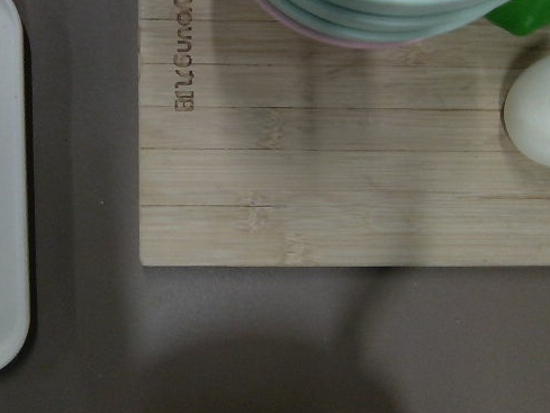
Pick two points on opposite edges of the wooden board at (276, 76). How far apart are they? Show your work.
Real span ≈ 20.1 cm
Opposite edges: (141, 76), (515, 76)
Apparent span = 515 - 141 = 374 px
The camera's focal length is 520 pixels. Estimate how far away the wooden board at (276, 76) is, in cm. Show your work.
Distance from the camera = focal length * real span / apparent span = 520 * 20.1 / 374 = 27.9 cm
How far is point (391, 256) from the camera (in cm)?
28.7
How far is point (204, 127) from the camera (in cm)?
27.8
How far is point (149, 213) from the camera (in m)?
0.28
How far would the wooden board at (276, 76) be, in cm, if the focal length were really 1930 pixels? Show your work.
Distance from the camera = focal length * real span / apparent span = 1930 * 20.1 / 374 = 103.7 cm
